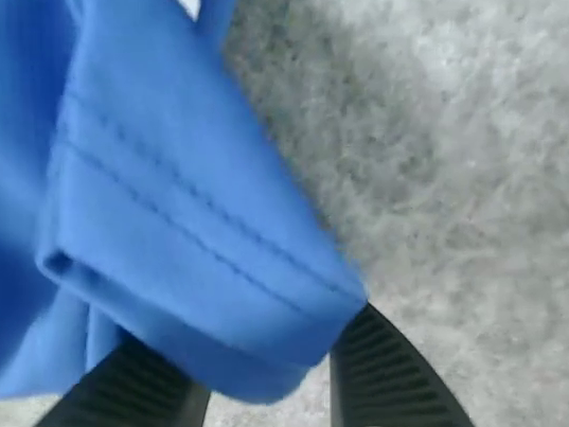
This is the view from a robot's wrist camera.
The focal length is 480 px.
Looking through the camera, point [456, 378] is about 155 millimetres away.
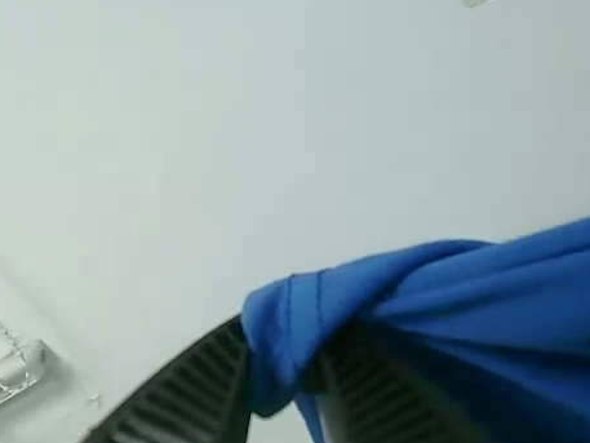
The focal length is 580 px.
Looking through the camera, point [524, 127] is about 549 millimetres away.
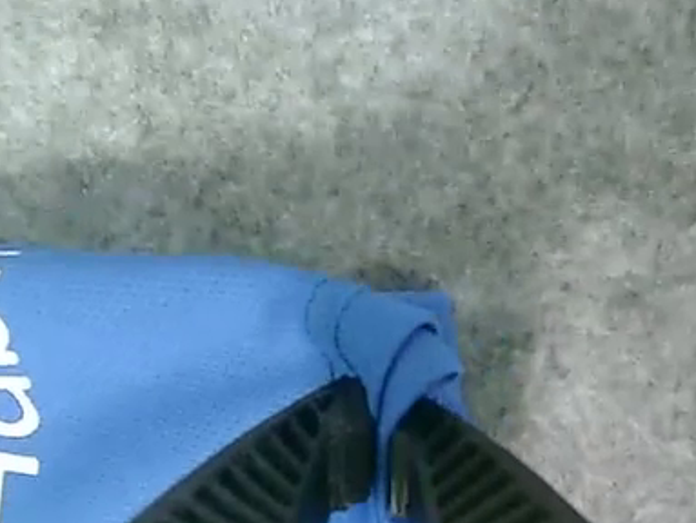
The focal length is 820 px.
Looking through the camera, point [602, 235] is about 160 millimetres away.
